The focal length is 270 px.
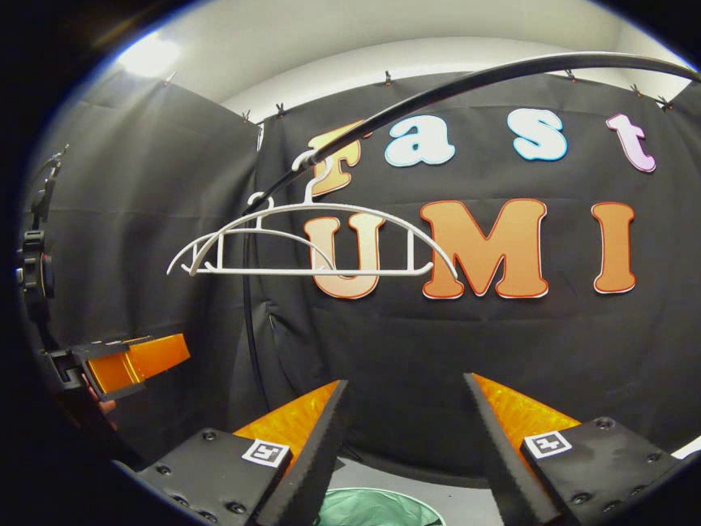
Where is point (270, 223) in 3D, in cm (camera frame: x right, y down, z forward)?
(-34.3, -18.7, 106.4)

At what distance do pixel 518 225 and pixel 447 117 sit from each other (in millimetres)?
507

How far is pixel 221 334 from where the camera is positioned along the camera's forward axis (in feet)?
2.900

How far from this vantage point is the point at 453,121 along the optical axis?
73.5 centimetres

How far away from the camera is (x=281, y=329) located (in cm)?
104.0

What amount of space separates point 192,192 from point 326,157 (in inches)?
31.40

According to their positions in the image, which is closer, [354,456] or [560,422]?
[560,422]

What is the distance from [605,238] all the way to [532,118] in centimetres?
51.2

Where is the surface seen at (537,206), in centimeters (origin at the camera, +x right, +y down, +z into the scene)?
(52.1, -19.1, 58.8)

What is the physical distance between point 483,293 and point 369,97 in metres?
0.980

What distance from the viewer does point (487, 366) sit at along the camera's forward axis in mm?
621

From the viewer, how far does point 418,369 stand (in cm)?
73.0

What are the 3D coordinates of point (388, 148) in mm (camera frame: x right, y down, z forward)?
(119, -468, 850)

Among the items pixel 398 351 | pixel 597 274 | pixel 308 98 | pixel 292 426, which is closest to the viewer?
pixel 292 426

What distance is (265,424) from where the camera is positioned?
96 millimetres

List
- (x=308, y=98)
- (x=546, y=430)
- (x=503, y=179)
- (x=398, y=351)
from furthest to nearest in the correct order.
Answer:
(x=308, y=98)
(x=398, y=351)
(x=503, y=179)
(x=546, y=430)

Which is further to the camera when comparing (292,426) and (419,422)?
(419,422)

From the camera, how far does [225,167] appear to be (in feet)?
3.242

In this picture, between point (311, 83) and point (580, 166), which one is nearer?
point (580, 166)

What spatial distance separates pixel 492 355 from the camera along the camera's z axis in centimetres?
61.7

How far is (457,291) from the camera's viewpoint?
27.05 inches

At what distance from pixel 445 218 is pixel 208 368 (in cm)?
100.9

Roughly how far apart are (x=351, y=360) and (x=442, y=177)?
758 mm
